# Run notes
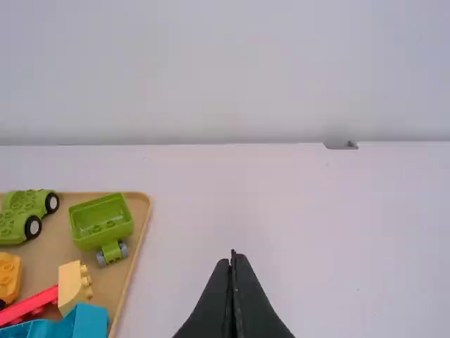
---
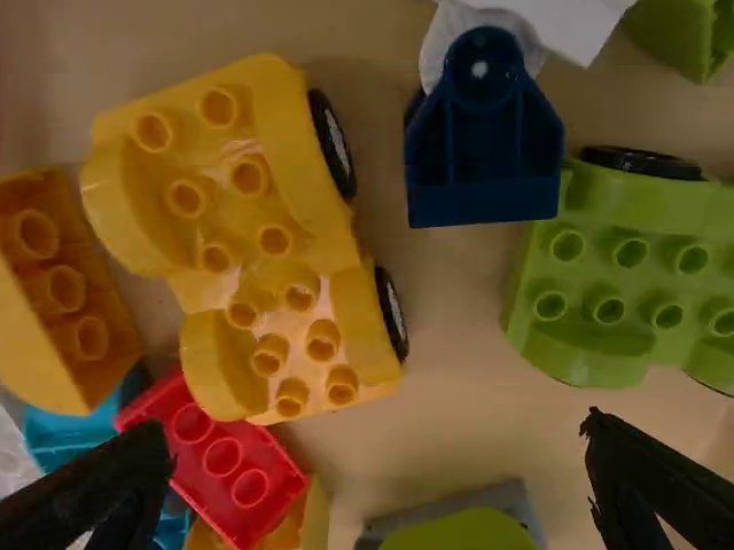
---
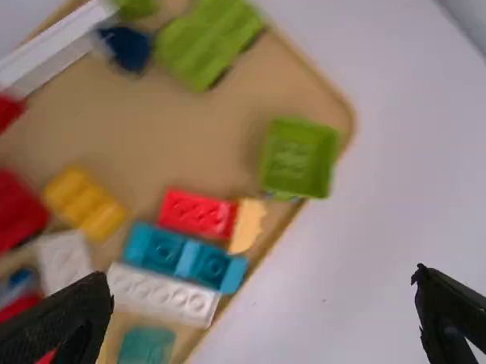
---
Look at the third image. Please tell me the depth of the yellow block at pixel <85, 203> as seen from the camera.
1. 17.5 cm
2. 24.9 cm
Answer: 2.
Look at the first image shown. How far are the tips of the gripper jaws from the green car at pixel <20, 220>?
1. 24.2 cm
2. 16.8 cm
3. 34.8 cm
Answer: 3.
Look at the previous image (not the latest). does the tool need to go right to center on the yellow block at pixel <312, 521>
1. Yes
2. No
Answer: 2.
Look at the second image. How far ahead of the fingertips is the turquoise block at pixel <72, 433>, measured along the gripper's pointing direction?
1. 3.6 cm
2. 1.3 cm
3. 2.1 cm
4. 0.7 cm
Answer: 1.
